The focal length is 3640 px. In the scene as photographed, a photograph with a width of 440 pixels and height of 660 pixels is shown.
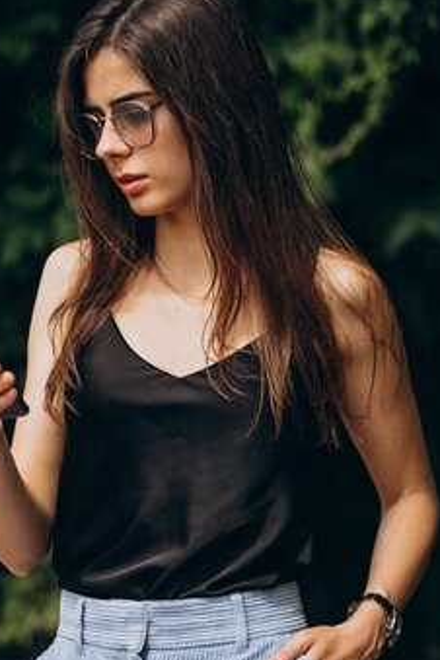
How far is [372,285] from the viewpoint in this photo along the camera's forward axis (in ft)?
17.6

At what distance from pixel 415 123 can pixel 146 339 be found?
4135 mm

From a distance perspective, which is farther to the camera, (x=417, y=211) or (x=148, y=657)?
(x=417, y=211)

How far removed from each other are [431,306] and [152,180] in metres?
4.38

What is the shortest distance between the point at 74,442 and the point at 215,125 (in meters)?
0.50

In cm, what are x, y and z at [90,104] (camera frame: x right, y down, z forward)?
(-19, -33, 529)

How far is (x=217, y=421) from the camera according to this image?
5126mm

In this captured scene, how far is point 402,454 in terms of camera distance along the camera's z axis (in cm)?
546

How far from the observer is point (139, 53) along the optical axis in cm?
520

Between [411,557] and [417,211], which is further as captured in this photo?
[417,211]

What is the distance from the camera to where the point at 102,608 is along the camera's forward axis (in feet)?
16.7

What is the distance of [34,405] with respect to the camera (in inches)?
208

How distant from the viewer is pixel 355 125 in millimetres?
8944

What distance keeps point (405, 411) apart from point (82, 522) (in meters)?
0.56

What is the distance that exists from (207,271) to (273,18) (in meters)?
3.73

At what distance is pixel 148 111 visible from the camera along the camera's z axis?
5197 millimetres

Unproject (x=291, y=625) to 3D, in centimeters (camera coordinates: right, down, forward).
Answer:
(10, 42, 512)

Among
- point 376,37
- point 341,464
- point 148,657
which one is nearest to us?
point 148,657

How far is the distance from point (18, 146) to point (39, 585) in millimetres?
1191

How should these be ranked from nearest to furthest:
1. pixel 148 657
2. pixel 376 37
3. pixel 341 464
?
1. pixel 148 657
2. pixel 376 37
3. pixel 341 464

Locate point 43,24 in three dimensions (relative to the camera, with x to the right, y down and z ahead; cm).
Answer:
(-43, -75, 899)

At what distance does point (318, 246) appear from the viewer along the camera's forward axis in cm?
541

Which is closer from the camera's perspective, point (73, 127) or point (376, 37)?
point (73, 127)
